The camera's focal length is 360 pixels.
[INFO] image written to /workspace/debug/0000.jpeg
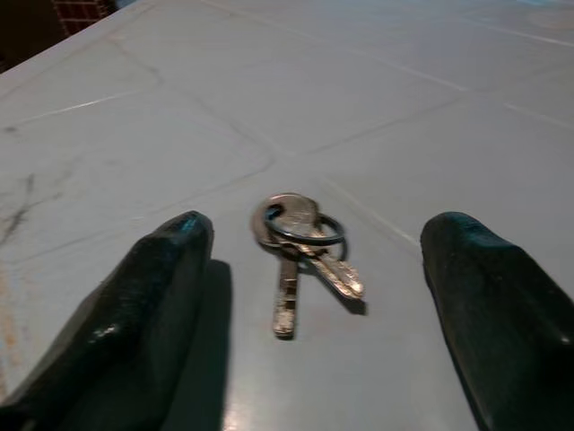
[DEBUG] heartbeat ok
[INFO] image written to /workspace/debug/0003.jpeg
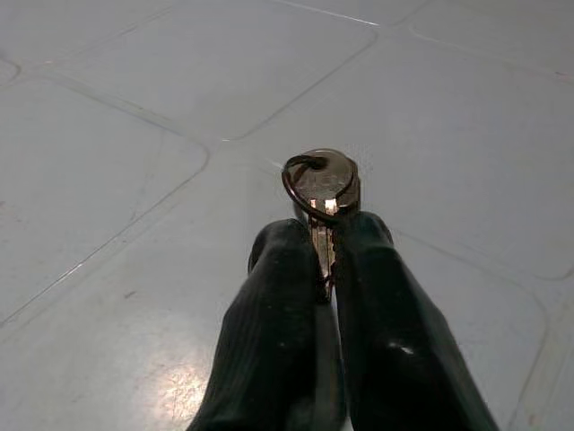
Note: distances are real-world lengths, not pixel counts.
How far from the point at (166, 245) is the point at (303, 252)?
2 inches
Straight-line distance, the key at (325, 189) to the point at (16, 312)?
4 inches
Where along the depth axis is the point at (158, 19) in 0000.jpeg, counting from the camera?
13 inches
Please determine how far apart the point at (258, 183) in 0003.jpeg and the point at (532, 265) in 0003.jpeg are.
4 inches
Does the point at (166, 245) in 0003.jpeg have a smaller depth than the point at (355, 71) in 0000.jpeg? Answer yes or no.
yes
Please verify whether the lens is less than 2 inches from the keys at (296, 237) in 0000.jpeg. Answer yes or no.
no
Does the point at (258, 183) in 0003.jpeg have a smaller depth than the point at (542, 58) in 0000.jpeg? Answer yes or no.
yes
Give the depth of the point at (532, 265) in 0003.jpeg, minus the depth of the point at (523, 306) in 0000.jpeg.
2 inches
